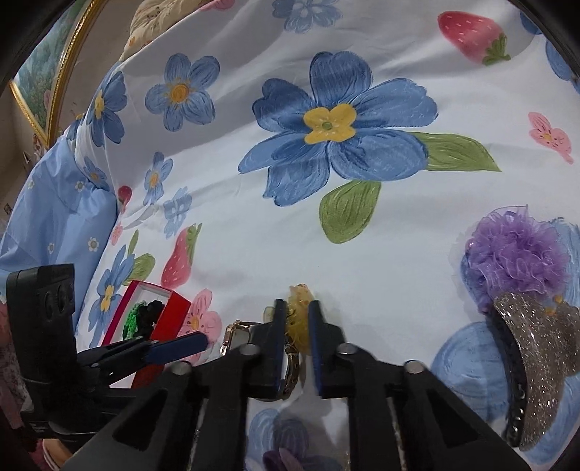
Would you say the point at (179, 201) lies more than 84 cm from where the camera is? Nope
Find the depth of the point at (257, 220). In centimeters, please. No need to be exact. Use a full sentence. The point at (257, 220) sits 24 cm from the camera.
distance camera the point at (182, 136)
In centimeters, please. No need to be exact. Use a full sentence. The distance from the camera to the point at (182, 136) is 37 cm.
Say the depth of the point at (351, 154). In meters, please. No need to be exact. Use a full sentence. The point at (351, 154) lies at roughly 0.22 m from the camera.
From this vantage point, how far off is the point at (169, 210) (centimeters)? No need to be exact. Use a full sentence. The point at (169, 210) lies at roughly 40 cm from the camera.
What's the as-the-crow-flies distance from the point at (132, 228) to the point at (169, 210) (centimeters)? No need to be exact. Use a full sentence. The distance of the point at (132, 228) from the point at (169, 210) is about 20 cm.
